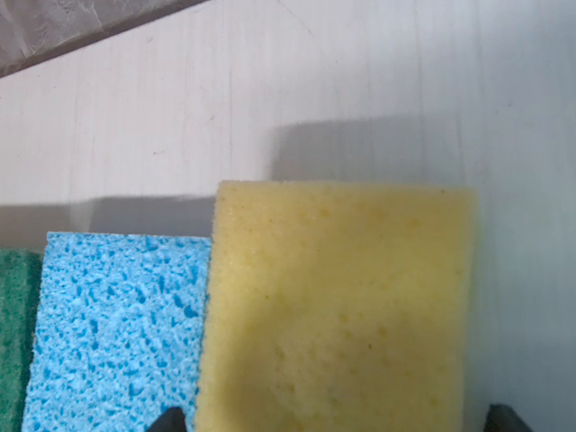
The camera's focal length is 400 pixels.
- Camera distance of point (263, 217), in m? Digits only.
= 0.113
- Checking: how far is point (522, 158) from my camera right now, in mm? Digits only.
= 97
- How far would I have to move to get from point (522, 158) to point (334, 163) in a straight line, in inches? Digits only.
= 2.1
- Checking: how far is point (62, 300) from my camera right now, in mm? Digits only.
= 154
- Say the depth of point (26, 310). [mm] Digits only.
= 161
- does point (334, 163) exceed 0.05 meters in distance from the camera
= yes
